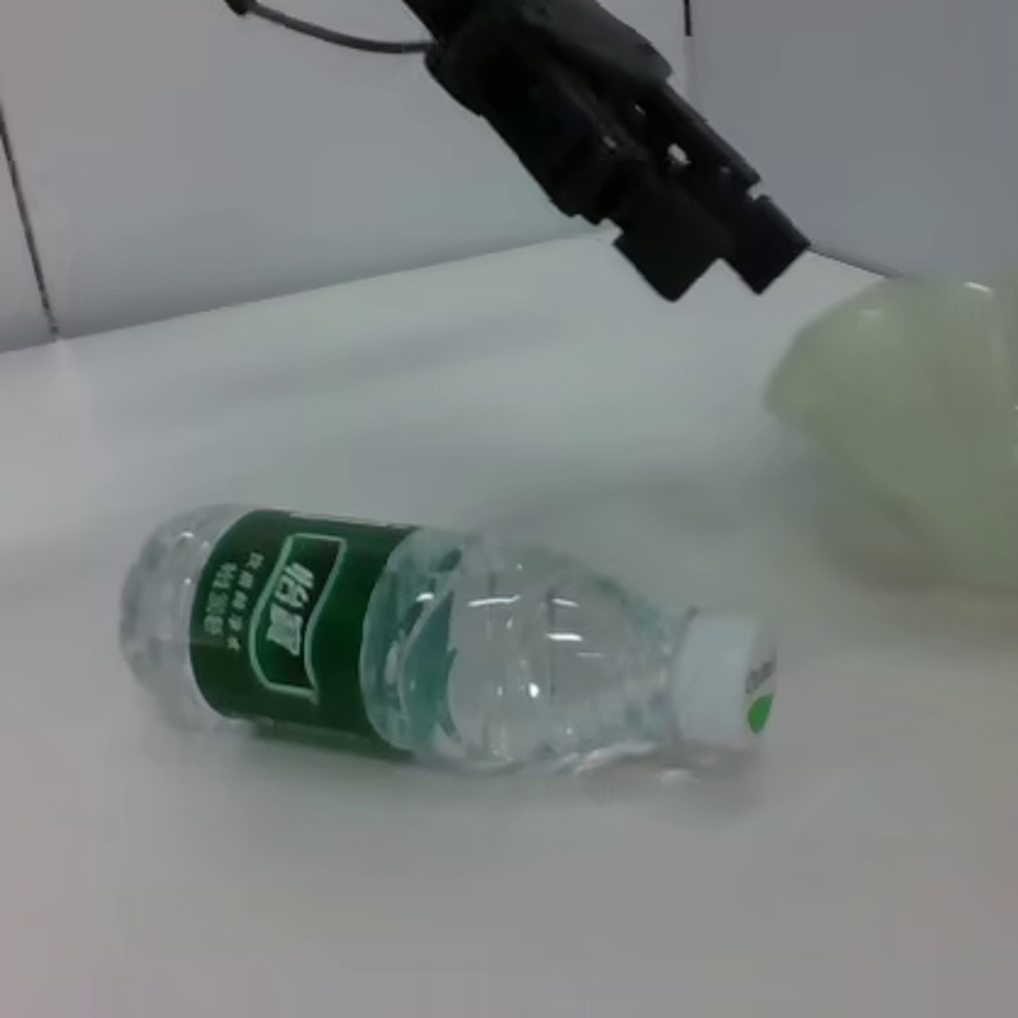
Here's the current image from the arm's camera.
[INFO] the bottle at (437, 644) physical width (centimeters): 5.9
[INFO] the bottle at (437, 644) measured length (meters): 0.180
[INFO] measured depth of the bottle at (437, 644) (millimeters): 368
